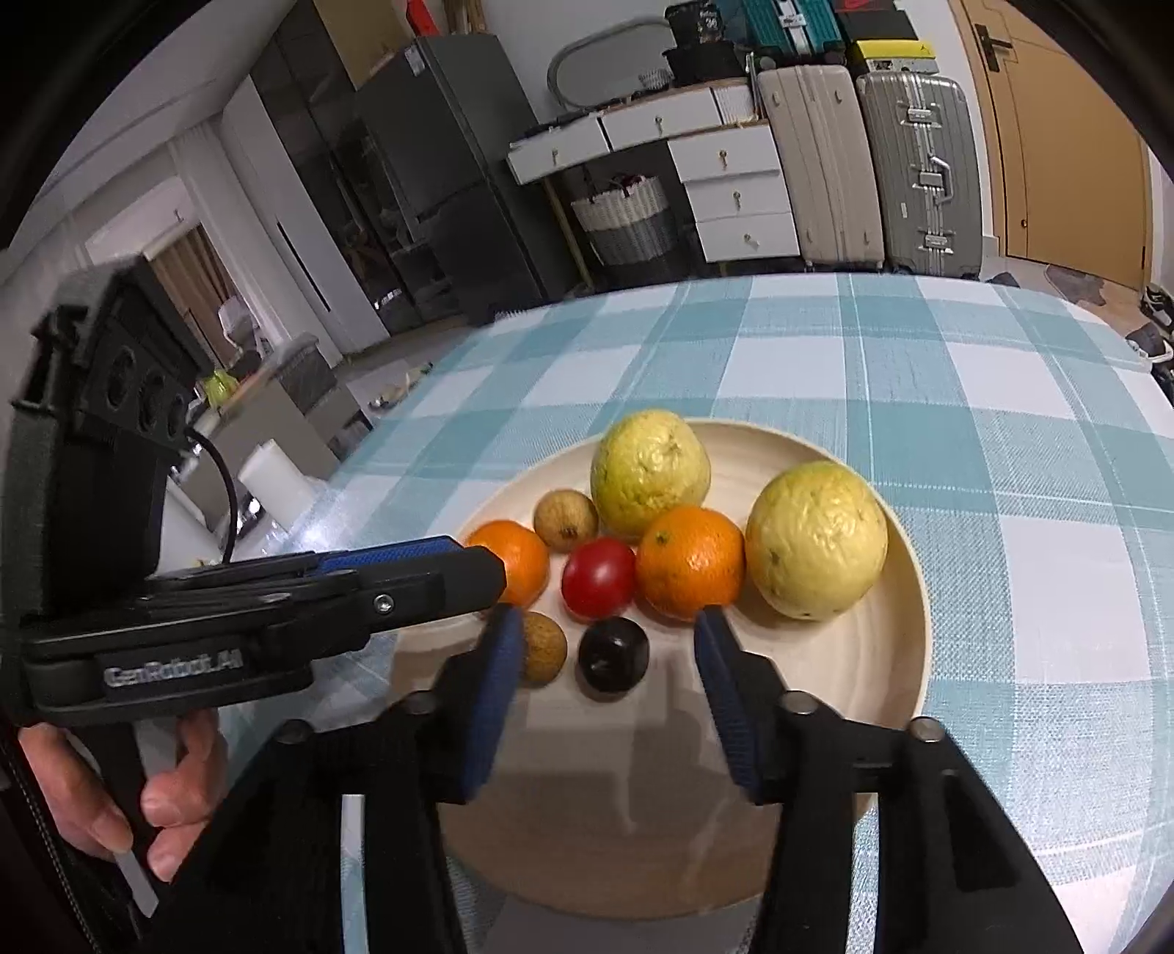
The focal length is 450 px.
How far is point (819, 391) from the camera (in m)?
0.232
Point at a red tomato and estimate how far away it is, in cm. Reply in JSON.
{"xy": [599, 577], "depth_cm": 16.4}
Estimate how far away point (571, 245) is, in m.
1.673
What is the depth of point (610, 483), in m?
0.173
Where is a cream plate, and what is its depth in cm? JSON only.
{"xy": [866, 661], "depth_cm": 12.8}
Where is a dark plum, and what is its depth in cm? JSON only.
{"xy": [613, 654], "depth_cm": 14.0}
